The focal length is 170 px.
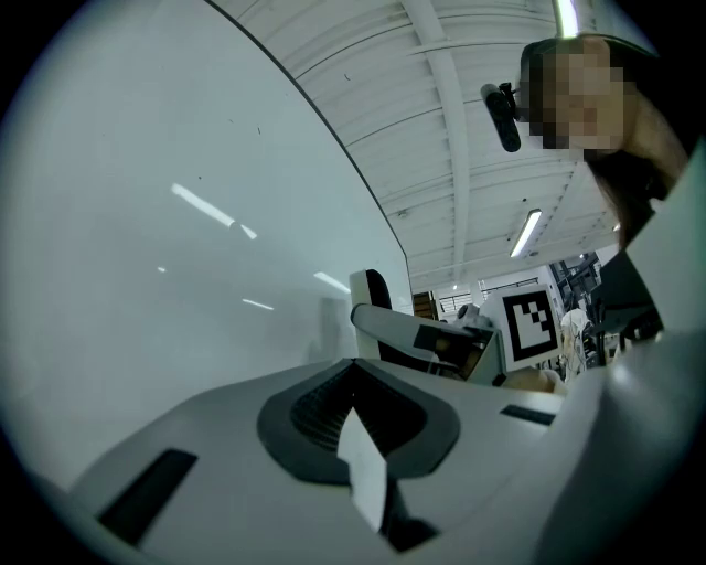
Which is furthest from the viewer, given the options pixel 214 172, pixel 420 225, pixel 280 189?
pixel 420 225

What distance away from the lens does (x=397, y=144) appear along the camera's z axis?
1211 mm

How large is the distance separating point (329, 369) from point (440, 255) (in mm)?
3111

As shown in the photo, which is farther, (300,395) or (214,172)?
(214,172)

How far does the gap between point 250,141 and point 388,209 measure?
1.985 m

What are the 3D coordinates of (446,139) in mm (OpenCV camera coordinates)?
(826, -1267, 1101)

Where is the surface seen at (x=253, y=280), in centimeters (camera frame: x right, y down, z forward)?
(-9.8, -0.1, 14.9)

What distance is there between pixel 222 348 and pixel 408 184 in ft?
6.506

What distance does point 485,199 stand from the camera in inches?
63.14

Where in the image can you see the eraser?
(377, 290)

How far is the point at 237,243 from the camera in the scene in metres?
0.142

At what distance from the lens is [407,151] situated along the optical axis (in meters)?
1.270

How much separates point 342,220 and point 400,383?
33.1 cm

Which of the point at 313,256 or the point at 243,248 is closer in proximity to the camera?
the point at 243,248

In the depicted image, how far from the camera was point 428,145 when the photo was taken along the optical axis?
1184mm

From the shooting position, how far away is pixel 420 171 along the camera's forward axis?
1.447 m

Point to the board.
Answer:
(167, 277)

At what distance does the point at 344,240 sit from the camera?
1.109 feet

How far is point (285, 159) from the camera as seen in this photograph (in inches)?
8.60
